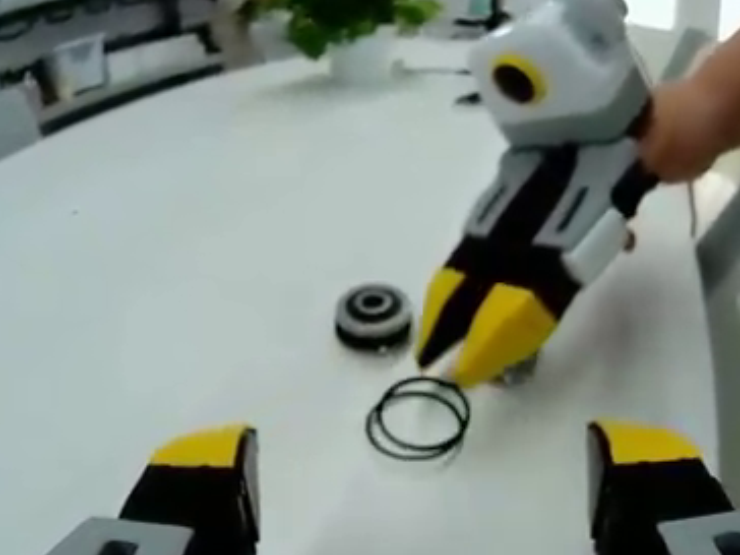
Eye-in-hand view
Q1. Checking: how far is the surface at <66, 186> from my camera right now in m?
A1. 0.495

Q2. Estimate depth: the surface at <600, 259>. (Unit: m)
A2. 0.163

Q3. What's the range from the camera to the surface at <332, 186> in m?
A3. 0.418

